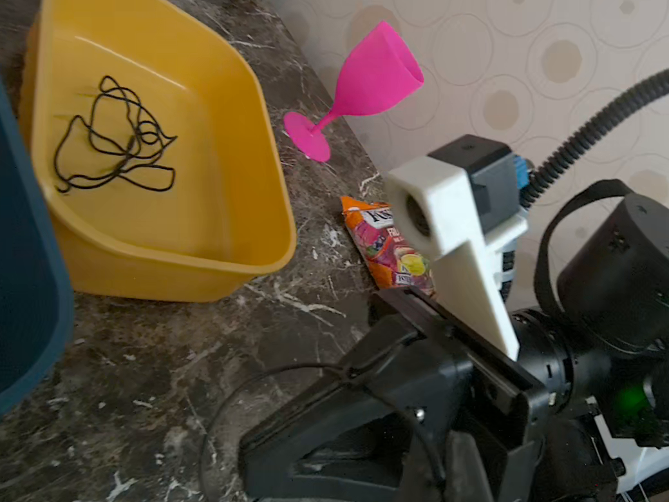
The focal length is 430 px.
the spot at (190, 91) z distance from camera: 0.45 m
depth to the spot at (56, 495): 0.25 m
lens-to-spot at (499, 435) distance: 0.17 m
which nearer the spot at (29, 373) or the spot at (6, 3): the spot at (29, 373)
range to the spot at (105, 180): 0.34 m
